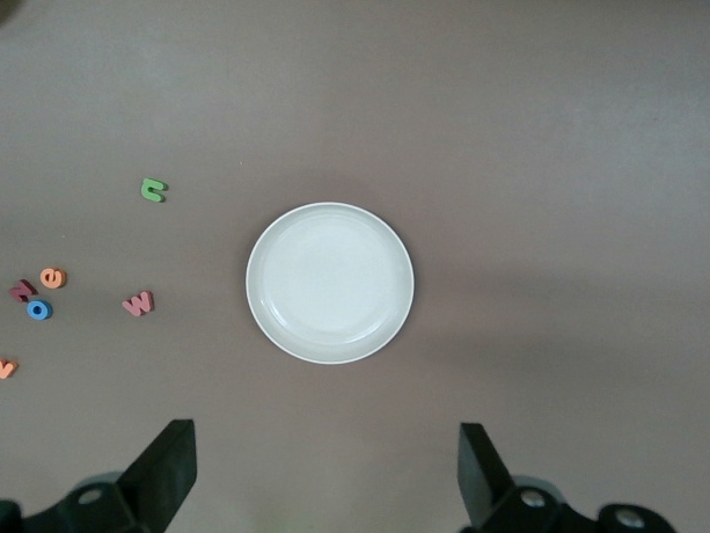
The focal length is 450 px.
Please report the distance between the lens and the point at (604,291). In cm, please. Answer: Depth: 54.8 cm.
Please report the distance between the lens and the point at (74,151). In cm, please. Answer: It's roughly 52.4 cm from the lens.
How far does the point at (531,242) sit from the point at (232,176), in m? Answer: roughly 0.365 m
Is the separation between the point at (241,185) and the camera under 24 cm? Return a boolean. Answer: false
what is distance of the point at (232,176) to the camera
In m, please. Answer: It's 0.527 m away.
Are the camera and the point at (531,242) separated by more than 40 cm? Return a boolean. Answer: true
